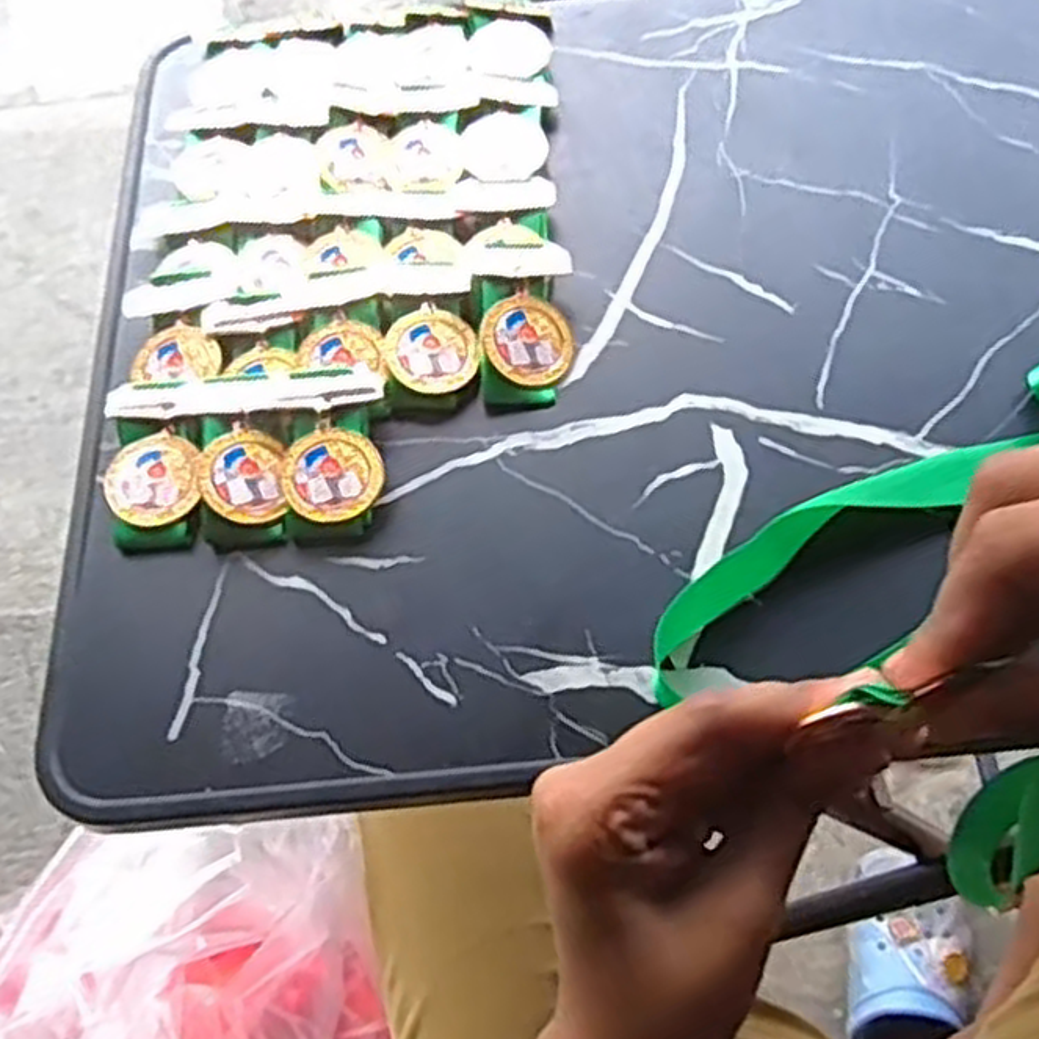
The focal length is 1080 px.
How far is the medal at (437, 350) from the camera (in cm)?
43.2
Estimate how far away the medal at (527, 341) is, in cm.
43.3
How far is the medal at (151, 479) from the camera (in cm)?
41.5
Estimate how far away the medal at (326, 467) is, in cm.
40.8
